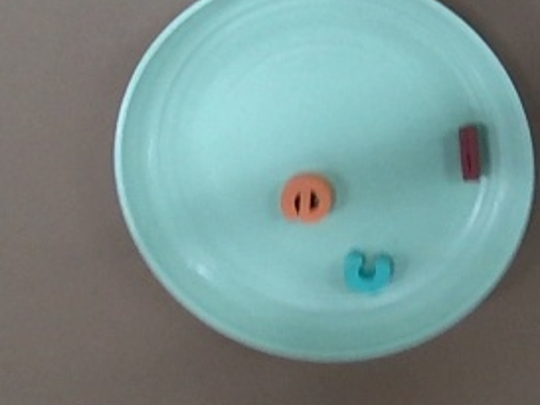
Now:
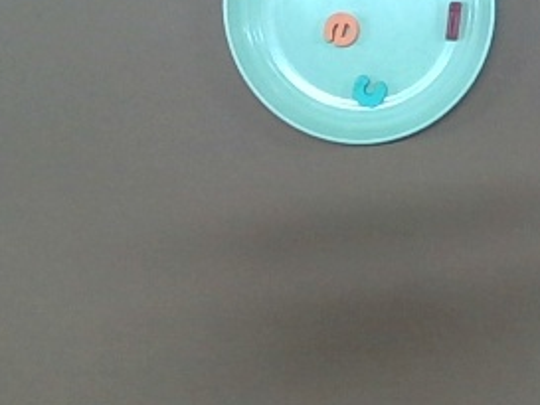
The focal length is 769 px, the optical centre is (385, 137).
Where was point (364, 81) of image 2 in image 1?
[357, 260]
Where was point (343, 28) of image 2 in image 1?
[310, 195]
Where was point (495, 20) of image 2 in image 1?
[532, 140]
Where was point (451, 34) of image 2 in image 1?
[471, 173]
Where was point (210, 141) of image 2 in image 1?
[166, 369]
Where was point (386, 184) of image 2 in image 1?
[421, 379]
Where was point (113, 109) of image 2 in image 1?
[23, 354]
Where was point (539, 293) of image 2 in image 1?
out of view
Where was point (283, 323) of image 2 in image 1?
out of view
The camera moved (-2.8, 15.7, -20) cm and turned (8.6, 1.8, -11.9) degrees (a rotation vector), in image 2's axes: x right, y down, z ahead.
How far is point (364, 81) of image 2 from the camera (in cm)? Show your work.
Match in image 1: (357, 260)
Lens distortion: small
Without the rotation = (357, 260) rotated by (-8.6, -1.8, 11.9) degrees = (293, 370)
Parallax in y = 370 - 81 = 289 px
Pixels from centre = 370 - 137 = 233 px
Depth = (focal length * move down - pixels from centre * move ahead) / parallax = (769 * 15.7 - 233 * (-20)) / 289 = (12073.3 - (-4660)) / 289 = 16733.3 / 289 = 57.9 cm
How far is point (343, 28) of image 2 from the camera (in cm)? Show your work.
Match in image 1: (310, 195)
Lens distortion: small
Without the rotation = (310, 195) rotated by (-8.6, -1.8, 11.9) degrees = (261, 293)
Parallax in y = 293 - 28 = 265 px
Pixels from centre = 293 - 137 = 156 px
Depth = (focal length * move down - pixels from centre * move ahead) / parallax = (769 * 15.7 - 156 * (-20)) / 265 = (12073.3 - (-3120)) / 265 = 15193.3 / 265 = 57.3 cm
